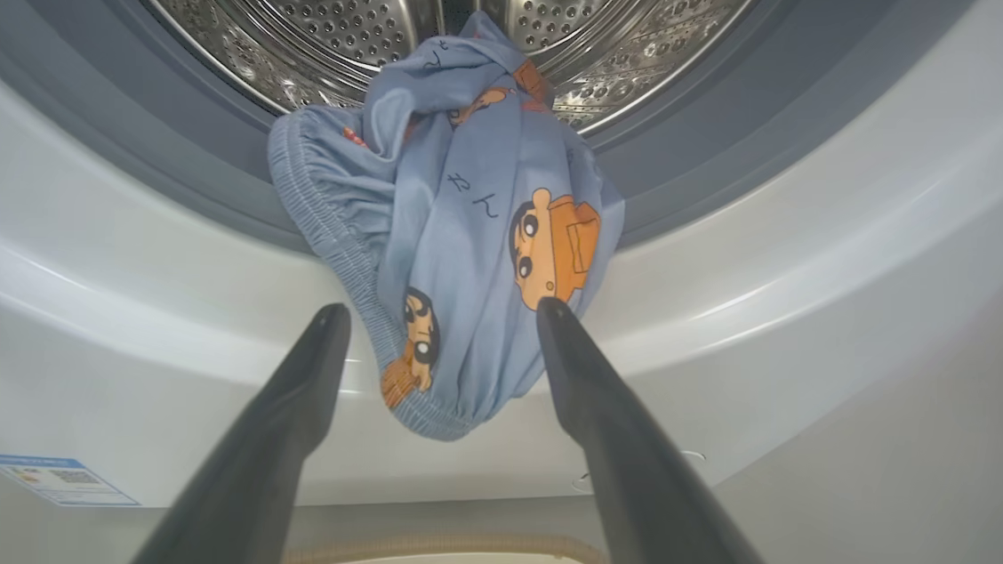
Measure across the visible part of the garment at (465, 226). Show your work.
True span ≈ 11.6 cm
Opposite edges: (347, 290), (593, 158)
Span in the image = sqrt((593 - 347)^2 + (290 - 158)^2) = 279 px
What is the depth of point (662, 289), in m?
0.213
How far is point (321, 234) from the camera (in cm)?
16.3
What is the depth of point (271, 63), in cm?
42.2
